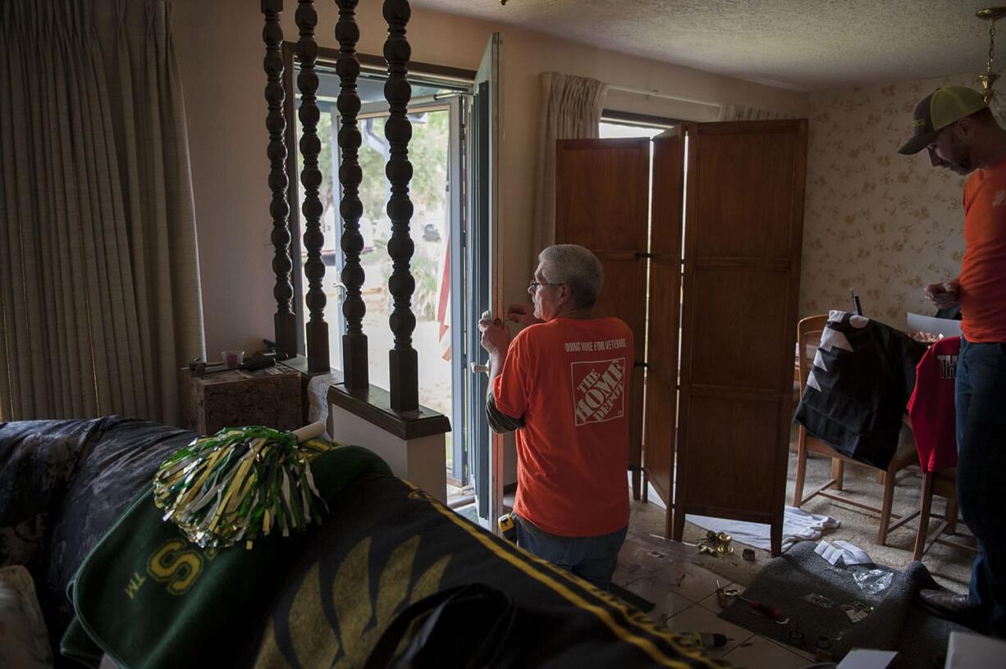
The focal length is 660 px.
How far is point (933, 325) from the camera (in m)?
3.572
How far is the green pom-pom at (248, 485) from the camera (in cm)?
112.5
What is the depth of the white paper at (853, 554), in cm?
296.3
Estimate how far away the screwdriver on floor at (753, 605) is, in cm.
258.7
